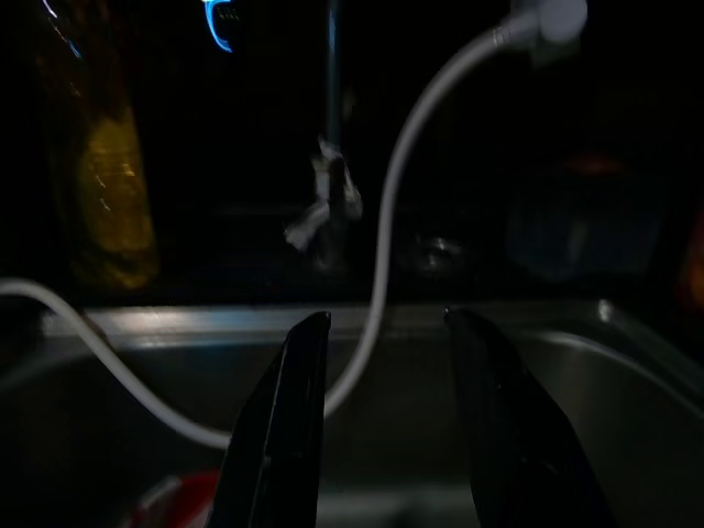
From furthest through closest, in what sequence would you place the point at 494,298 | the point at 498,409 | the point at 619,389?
the point at 494,298 > the point at 619,389 > the point at 498,409

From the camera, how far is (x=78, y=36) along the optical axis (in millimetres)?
346

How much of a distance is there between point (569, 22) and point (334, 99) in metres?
0.180

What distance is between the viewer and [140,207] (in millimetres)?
399

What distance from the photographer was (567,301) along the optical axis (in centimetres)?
40.7

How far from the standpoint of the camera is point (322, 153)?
0.403 meters

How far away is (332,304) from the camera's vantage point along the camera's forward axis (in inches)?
15.81

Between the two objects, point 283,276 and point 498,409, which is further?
point 283,276

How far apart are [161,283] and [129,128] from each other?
0.140 m

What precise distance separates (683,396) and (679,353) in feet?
0.129

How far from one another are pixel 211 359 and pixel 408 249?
211 millimetres

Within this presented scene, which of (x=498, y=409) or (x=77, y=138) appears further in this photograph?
(x=77, y=138)

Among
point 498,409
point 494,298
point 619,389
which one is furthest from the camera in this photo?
point 494,298

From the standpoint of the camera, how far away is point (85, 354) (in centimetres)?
36.4

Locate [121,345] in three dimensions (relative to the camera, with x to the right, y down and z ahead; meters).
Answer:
(-0.194, 0.079, 0.372)

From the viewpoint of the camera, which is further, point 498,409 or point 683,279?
point 683,279

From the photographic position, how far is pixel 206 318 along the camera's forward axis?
38.9cm

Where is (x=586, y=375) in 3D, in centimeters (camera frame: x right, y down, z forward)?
(19.8, 10.4, 37.3)

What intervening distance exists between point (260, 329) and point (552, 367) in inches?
10.12

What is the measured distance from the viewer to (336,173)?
36.2 centimetres

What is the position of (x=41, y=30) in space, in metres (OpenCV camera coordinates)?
(-0.237, -0.169, 0.342)

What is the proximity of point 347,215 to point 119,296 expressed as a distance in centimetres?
21.8

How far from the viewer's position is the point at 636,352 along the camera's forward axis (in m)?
0.359
